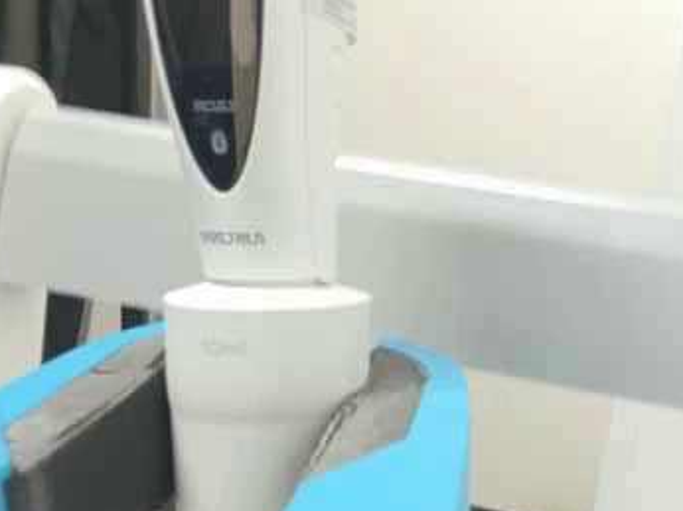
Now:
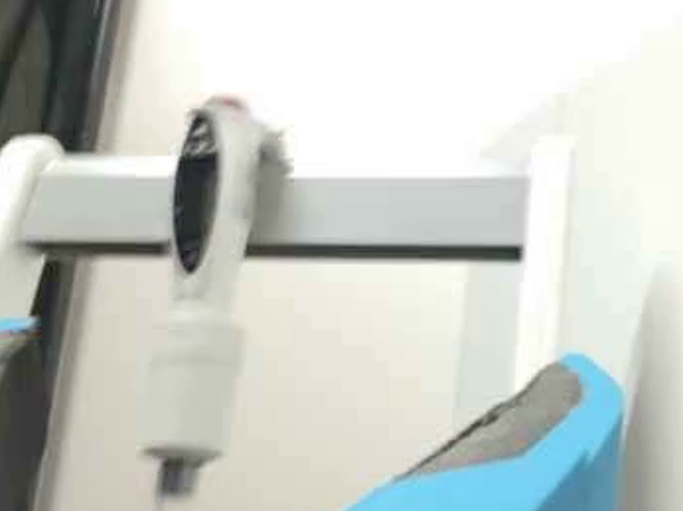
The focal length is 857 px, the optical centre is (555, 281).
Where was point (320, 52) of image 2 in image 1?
out of view
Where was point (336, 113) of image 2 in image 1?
out of view
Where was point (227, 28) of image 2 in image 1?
out of view
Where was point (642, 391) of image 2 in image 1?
out of view
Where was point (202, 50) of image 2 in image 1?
out of view
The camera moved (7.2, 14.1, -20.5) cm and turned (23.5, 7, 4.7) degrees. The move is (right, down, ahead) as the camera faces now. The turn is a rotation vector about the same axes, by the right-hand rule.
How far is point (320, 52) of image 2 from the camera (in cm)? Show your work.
Same point in image 1: out of view, so can't triangulate
Depth ≈ 125.5 cm
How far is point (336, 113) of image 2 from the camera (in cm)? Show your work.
Same point in image 1: out of view, so can't triangulate
Depth ≈ 123.6 cm
